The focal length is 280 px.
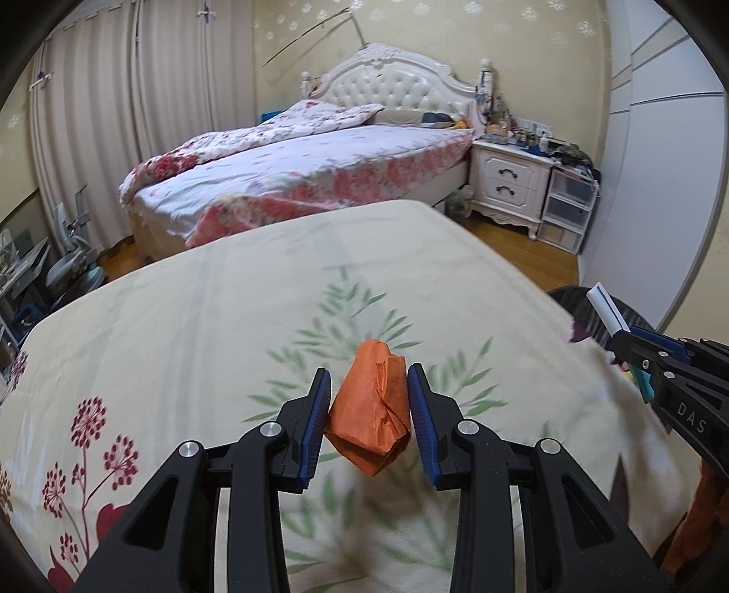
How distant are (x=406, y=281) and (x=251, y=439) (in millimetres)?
206

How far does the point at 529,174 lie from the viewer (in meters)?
1.376

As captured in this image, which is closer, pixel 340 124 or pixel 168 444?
pixel 168 444

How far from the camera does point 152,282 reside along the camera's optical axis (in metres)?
0.276

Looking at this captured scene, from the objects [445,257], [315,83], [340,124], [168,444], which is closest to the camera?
[168,444]

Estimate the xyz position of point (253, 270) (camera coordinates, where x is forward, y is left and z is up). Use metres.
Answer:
(0.277, 0.121, 0.038)

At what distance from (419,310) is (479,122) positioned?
2.083 meters

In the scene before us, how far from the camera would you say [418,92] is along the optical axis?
5.617 ft

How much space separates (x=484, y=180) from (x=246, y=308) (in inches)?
70.40

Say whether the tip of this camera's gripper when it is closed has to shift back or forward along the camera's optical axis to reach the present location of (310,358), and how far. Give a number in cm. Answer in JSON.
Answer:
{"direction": "forward", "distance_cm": 6.1}

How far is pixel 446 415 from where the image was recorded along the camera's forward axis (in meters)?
0.082

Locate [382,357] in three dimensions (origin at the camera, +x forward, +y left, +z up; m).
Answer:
(0.122, -0.006, -0.022)

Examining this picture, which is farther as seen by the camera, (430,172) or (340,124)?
(340,124)

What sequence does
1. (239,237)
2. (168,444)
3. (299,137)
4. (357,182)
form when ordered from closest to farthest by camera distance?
(168,444) → (239,237) → (357,182) → (299,137)

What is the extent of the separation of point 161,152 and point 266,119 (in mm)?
1281

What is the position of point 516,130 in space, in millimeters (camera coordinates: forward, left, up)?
(1475, -1043, 1236)

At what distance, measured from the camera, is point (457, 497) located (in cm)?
11.6

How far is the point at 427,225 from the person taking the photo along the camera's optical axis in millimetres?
335

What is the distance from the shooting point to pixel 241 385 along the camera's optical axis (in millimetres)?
174

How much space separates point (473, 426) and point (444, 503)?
7.7 cm

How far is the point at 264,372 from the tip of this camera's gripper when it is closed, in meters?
0.089

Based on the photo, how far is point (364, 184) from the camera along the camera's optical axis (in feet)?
2.727

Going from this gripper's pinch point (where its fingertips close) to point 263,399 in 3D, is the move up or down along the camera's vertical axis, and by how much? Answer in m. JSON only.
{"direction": "down", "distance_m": 0.026}

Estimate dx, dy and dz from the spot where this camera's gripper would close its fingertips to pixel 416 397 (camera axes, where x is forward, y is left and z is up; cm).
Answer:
(-3.3, -1.8, 0.2)

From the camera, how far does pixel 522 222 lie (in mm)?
1592

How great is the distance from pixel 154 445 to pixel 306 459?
15.2 cm

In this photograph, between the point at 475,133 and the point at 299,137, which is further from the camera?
the point at 475,133
